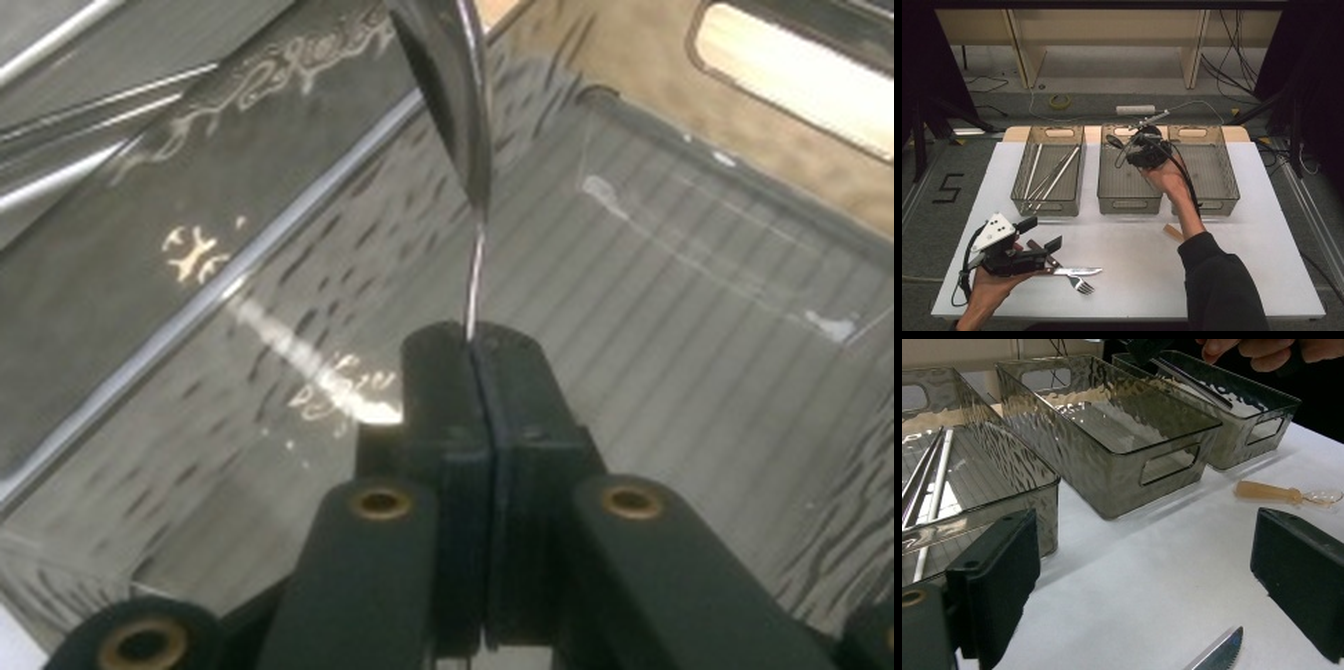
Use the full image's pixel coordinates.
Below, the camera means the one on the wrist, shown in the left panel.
Between the spot at (459, 52) and the spot at (222, 25), which is at greater depth?
Answer: spot at (222, 25)
Report the point-to-point distance between the spot at (127, 397) and the spot at (581, 394). Use inches. Just the number.
Answer: 5.6
distance camera the spoon at (437, 41)
Use inches. Just the number.
Answer: 3.9
So is the spot at (787, 214) further from the camera than 20 inches, would you say?
Answer: No.
camera to the spot at (127, 397) longer than camera to the spot at (581, 394)?
Answer: No.
How far does the spot at (621, 5) lie from the point of view of this shot, in inches? Just the number.
Answer: 10.3
